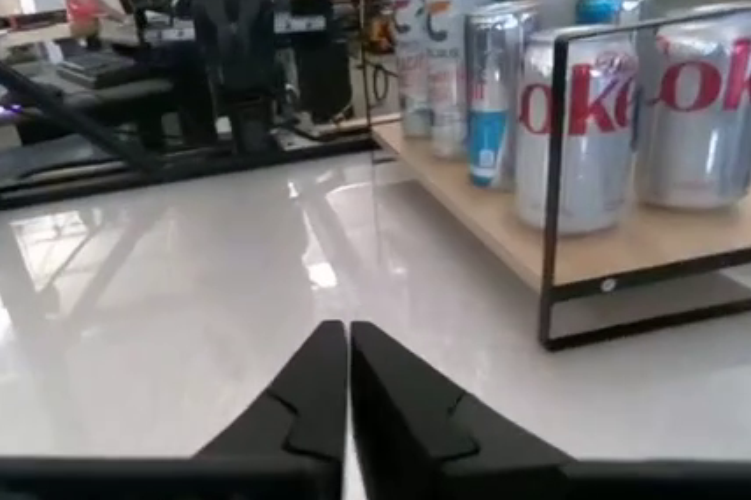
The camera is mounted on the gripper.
### For alignment with the can near (504, 23), is a rightward move of the end effector required? Return a boolean.
True

### The can near (504, 23): how far in front of the fingers, along the direction the hand points?
About 347 millimeters.

### What planar nudge makes the fingers point straight at the canned beverage near (718, 51)?
241 millimeters right, then 48 millimeters up.

### What's the camera depth reading for the canned beverage near (718, 51)?
About 334 millimeters.

